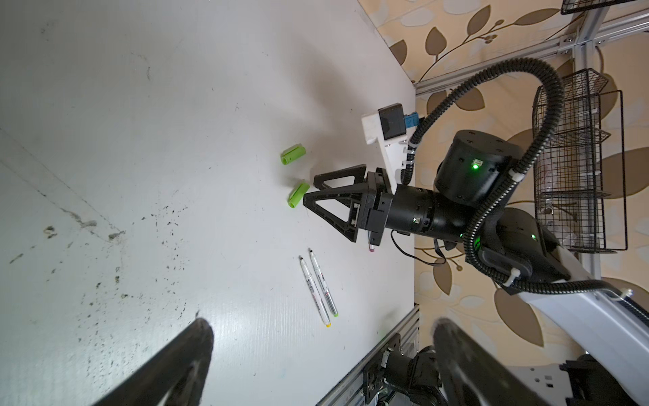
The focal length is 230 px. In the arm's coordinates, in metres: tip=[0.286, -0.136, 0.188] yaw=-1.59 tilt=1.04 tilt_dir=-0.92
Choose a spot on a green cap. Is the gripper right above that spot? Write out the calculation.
Green cap: at (298, 196)
Spot straight below the gripper: (167, 277)
Gap right in the image ≈ 0.150 m
Gap up in the image ≈ 0.079 m
Image right, in the arm's axes = (cos(yaw), sin(yaw)) = (cos(-1.59), sin(-1.59)) = (-0.019, -1.000)
Image up, in the arm's axes = (-sin(yaw), cos(yaw)) = (1.000, -0.019)
Move = gap right · image right + gap up · image up = 0.150 · (-0.019, -1.000) + 0.079 · (1.000, -0.019) = (0.076, -0.152) m
Goal = tip + move = (0.286, -0.136) + (0.076, -0.152) = (0.362, -0.288) m
Distance to move = √(0.076² + (-0.152)²) = 0.170 m
Lined up (within 0.02 m)? 0.170 ≥ 0.02, so no
